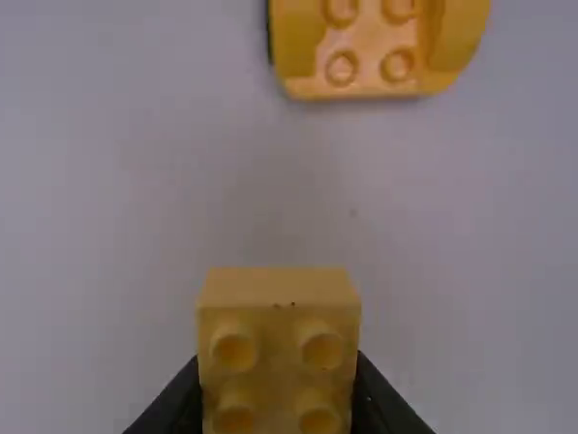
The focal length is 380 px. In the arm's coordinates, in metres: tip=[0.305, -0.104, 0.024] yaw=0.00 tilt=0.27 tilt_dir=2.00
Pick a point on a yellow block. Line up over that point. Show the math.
Yellow block: pixel (278, 292)
Spot straight below the gripper: (278, 373)
Offset right in the image ≈ 0.001 m
Offset up in the image ≈ 0.025 m
Image right, in the arm's axes = (cos(yaw), sin(yaw)) = (cos(0.00), sin(0.00)) = (1.000, 0.000)
Image up, in the arm's axes = (-sin(yaw), cos(yaw)) = (0.000, 1.000)
Move = offset right × image right + offset up × image up = 0.001 × (1.000, 0.000) + 0.025 × (0.000, 1.000) = (0.001, 0.025) m
Goal = tip + move = (0.305, -0.104) + (0.001, 0.025) = (0.306, -0.079) m
Length of the move = √(0.001² + 0.025²) = 0.025 m
Lined up to begin with (within 0.02 m)? 0.025 ≥ 0.02, so no
